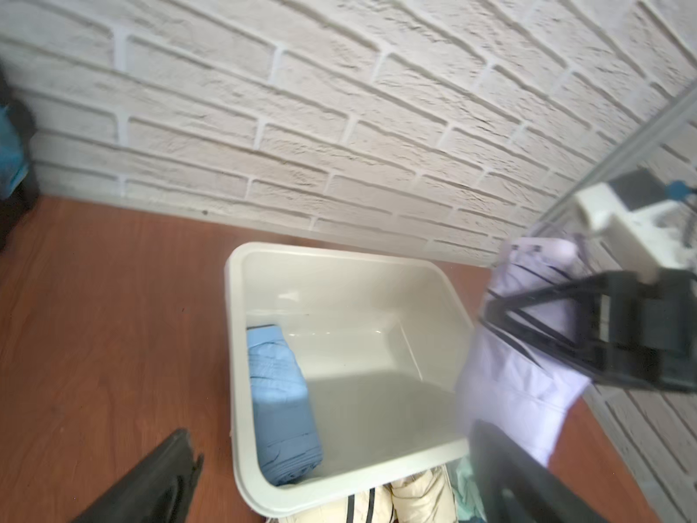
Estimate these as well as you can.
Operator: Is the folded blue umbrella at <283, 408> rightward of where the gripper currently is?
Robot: No
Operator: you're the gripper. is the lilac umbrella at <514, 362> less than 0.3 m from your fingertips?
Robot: Yes
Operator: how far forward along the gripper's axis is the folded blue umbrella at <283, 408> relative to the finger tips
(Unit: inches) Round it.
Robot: Still 6 in.
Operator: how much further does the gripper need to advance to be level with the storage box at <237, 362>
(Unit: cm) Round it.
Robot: Something like 11 cm.
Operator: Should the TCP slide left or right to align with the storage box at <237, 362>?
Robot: For the storage box at <237, 362>, it's left.
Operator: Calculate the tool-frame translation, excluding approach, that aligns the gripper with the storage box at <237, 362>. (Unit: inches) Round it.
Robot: In the end effector's frame, pointing the fingers straight at the storage box at <237, 362> calls for a shift of 3 in left and 3 in down.
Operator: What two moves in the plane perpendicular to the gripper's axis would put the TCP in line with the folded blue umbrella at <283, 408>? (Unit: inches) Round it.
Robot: The gripper should go 2 in left and 7 in down.
